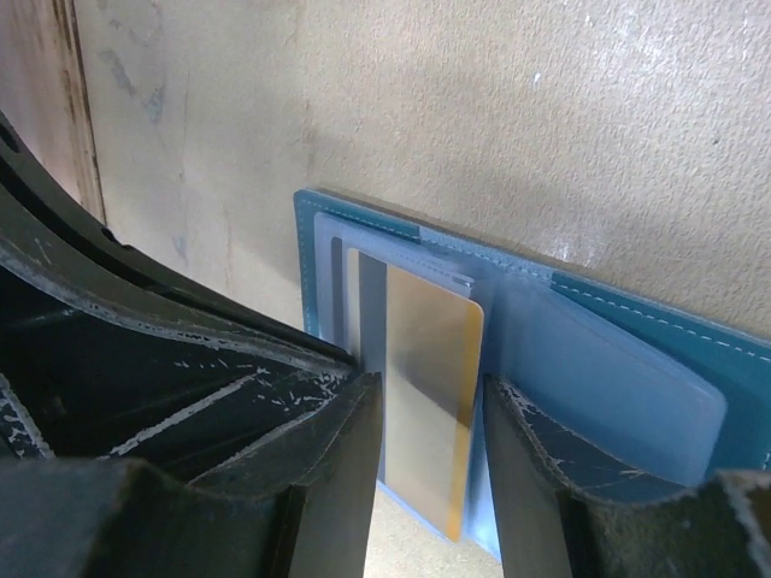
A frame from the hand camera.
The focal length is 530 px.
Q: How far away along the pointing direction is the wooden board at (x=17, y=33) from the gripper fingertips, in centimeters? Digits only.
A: 24.9
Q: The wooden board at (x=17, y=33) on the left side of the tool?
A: yes
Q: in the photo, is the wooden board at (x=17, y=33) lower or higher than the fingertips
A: higher
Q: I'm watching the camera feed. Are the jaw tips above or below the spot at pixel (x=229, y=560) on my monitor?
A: above
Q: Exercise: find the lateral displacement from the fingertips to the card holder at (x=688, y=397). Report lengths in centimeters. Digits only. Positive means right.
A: +5.6
